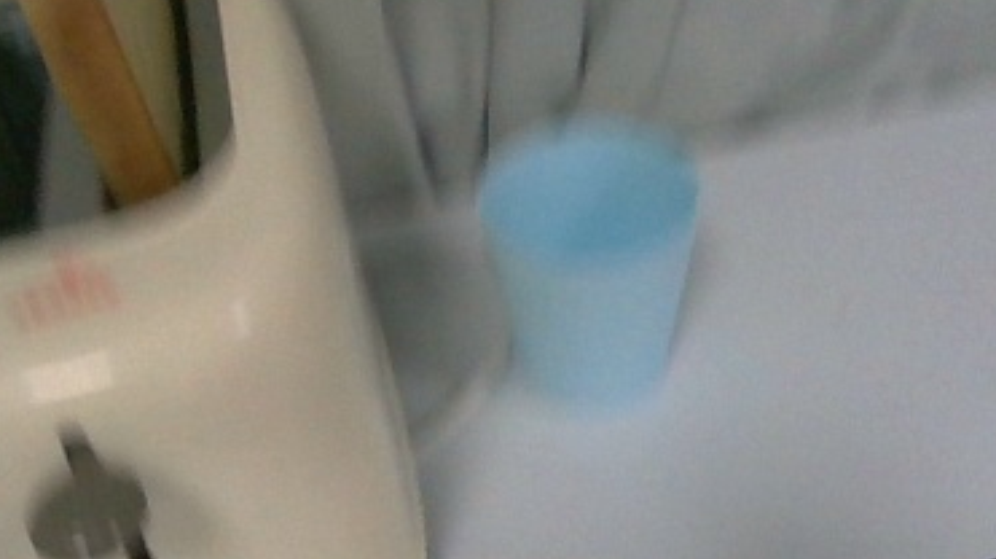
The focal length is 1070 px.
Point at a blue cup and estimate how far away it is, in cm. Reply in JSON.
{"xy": [589, 205], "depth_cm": 43.8}
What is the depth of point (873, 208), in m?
0.518
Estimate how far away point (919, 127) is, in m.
0.540
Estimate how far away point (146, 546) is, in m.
0.256
